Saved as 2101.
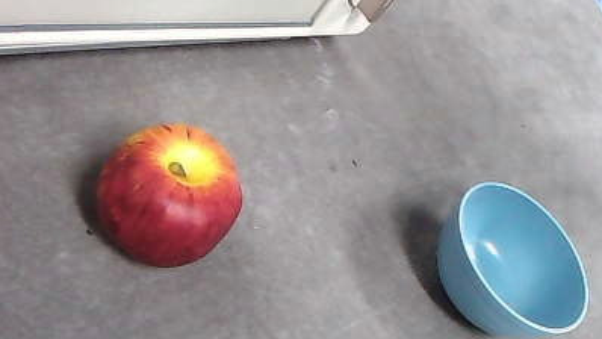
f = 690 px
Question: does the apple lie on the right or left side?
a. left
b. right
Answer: a.

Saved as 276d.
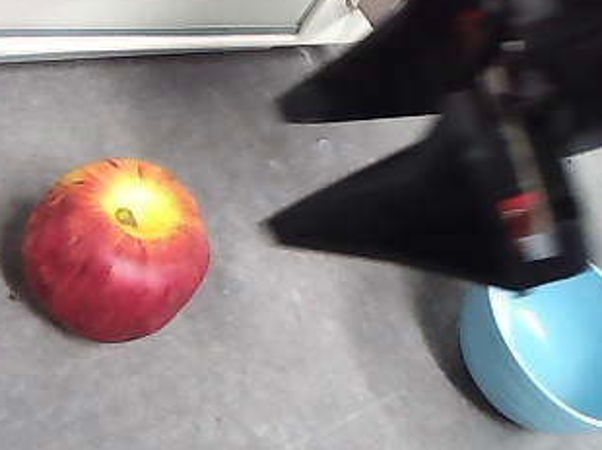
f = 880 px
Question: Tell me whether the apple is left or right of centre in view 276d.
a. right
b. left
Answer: b.

